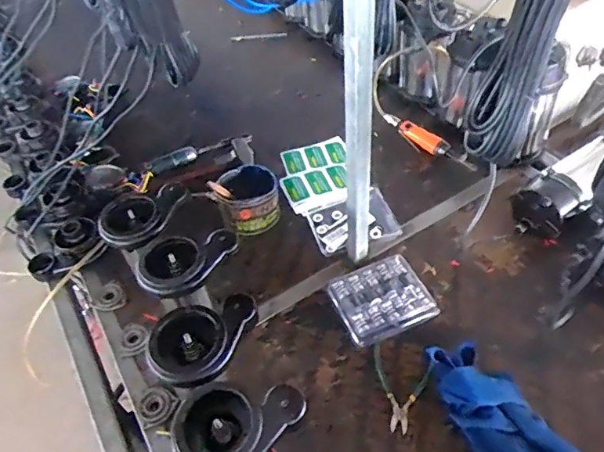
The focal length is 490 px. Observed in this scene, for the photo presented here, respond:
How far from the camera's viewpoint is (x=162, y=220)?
33.87 inches

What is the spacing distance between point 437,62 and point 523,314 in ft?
2.142

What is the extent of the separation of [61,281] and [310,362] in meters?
0.537

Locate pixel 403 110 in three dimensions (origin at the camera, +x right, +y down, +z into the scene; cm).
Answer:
(28.6, -32.8, 138.5)

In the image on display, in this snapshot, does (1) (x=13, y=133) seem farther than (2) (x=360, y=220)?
Yes

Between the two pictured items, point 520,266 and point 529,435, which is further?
point 520,266

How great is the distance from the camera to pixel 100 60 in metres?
1.196

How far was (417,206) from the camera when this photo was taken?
3.703ft

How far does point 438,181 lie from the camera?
3.702 ft

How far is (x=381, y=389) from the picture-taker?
80.8 centimetres

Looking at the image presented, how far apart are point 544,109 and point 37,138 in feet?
4.087

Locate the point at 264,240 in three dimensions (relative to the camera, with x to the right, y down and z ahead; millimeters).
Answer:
(-81, 31, 1045)

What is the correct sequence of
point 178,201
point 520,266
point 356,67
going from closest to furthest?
point 356,67
point 178,201
point 520,266

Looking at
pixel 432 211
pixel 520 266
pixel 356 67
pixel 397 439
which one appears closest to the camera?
pixel 356 67

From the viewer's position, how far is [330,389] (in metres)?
0.817

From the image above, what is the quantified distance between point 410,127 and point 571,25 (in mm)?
657

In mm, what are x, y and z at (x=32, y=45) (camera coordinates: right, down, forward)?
(-837, -561, 1494)

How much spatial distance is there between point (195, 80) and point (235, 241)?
2.325ft

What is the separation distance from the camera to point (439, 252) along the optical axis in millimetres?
994

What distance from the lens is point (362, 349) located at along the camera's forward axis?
2.816 ft

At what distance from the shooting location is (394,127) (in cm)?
125.7

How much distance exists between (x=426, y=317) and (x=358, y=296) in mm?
128

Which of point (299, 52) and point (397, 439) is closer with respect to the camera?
point (397, 439)
